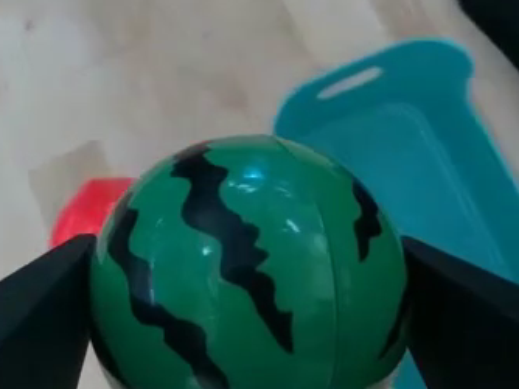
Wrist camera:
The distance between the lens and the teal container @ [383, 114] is 29 centimeters.
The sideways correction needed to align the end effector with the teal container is 9 centimeters right.
